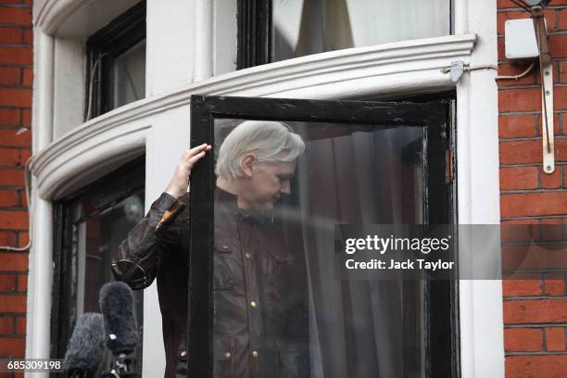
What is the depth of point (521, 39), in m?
7.982
